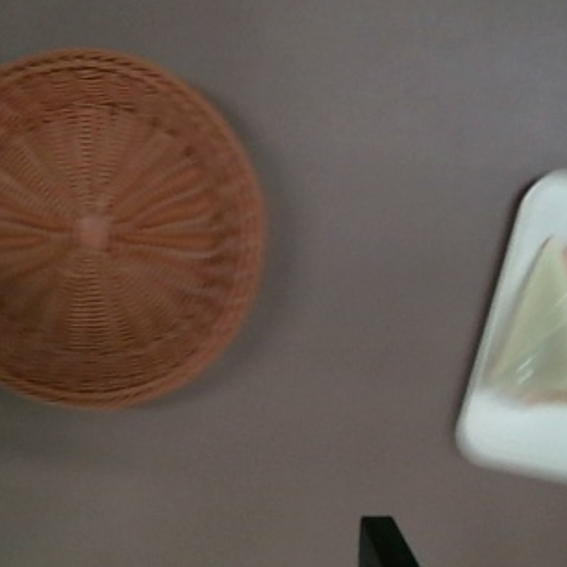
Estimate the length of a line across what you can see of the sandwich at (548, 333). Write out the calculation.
Physical size ≈ 14.7 cm
Opposite edges: (546, 241), (551, 403)
Apparent size = √((551 - 546)² + (403 - 241)²) = 162 px
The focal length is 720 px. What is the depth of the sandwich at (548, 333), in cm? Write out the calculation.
Depth = focal length · physical size / apparent size = 720 · 14.7 / 162 = 65.3 cm
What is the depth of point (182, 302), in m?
0.63
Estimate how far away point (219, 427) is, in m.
0.67
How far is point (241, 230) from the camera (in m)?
0.59
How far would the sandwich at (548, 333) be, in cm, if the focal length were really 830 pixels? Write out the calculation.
Depth = focal length · physical size / apparent size = 830 · 14.7 / 162 = 75.3 cm
